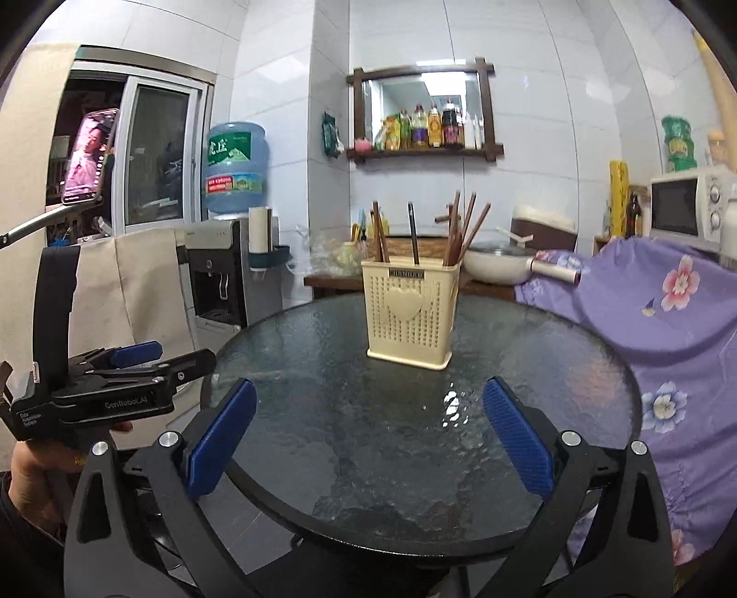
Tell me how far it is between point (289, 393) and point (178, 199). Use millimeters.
approx 1180 millimeters
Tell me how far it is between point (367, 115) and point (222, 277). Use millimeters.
approx 1094 millimeters
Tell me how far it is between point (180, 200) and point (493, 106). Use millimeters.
approx 1558 millimeters
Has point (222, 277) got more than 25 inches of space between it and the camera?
Yep
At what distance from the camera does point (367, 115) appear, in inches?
About 50.8 inches from the camera.
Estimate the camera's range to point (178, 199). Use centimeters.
Point (178, 199) sits about 103.9 centimeters away.
